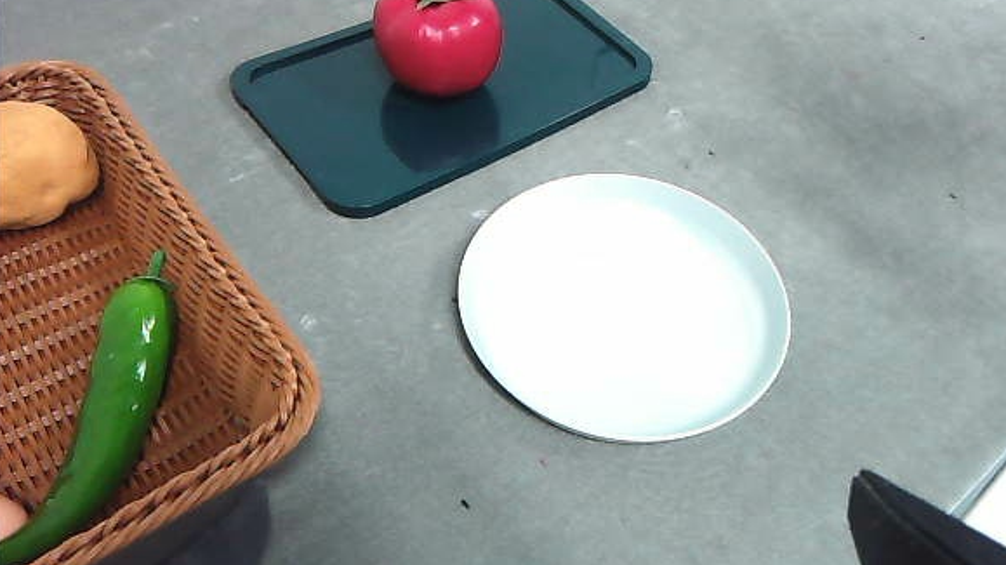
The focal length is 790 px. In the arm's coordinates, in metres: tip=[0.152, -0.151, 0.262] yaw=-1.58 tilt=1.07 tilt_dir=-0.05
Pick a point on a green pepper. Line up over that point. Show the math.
Green pepper: at (115, 395)
Going straight down, the gripper lands: below the picture
Offset right in the picture ≈ -0.187 m
Offset up in the picture ≈ 0.143 m
Picture right, in the arm's axes = (cos(yaw), sin(yaw)) = (cos(-1.58), sin(-1.58)) = (-0.009, -1.000)
Picture up, in the arm's axes = (-sin(yaw), cos(yaw)) = (1.000, -0.009)
Move = offset right * picture right + offset up * picture up = -0.187 * (-0.009, -1.000) + 0.143 * (1.000, -0.009) = (0.145, 0.186) m
Goal = tip + move = (0.152, -0.151) + (0.145, 0.186) = (0.297, 0.035) m
Length of the move = sqrt(0.145^2 + 0.186^2) = 0.236 m
Lined up already (within 0.02 m)? 0.236 >= 0.02, so no
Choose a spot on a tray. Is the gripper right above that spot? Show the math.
Tray: at (343, 134)
Going straight down, the gripper lands: below the picture
Offset right in the picture ≈ -0.129 m
Offset up in the picture ≈ 0.364 m
Picture right, in the arm's axes = (cos(yaw), sin(yaw)) = (cos(-1.58), sin(-1.58)) = (-0.009, -1.000)
Picture up, in the arm's axes = (-sin(yaw), cos(yaw)) = (1.000, -0.009)
Move = offset right * picture right + offset up * picture up = -0.129 * (-0.009, -1.000) + 0.364 * (1.000, -0.009) = (0.365, 0.126) m
Goal = tip + move = (0.152, -0.151) + (0.365, 0.126) = (0.517, -0.025) m
Length of the move = sqrt(0.365^2 + 0.126^2) = 0.386 m
Lined up (within 0.02 m)? 0.386 >= 0.02, so no
